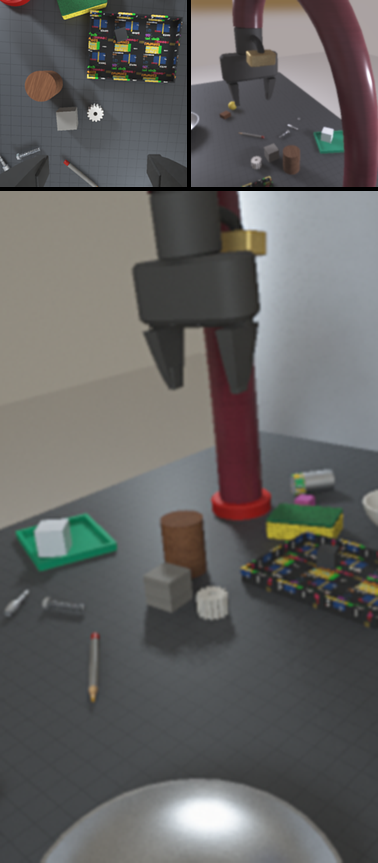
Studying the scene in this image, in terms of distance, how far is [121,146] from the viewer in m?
0.385

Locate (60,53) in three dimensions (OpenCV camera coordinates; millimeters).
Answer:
(-69, -83, 354)

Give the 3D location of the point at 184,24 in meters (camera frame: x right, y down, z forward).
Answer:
(0.192, -0.144, 0.349)

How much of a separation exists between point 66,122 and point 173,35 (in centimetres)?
28.6

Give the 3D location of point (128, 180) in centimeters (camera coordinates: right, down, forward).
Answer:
(8.3, 20.7, 39.8)

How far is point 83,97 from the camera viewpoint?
1.207 ft

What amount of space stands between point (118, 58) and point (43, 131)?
22.9cm

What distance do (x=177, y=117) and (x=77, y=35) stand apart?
284 mm

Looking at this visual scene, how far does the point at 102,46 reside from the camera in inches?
13.78

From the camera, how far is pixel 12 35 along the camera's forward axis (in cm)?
34.7

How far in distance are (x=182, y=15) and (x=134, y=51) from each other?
4.91 inches

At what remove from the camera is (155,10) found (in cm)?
34.4

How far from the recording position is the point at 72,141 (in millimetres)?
382

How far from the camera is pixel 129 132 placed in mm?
381

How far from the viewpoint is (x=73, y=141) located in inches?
15.04

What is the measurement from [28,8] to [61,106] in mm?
212

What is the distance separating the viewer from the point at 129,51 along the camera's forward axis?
1.155 ft
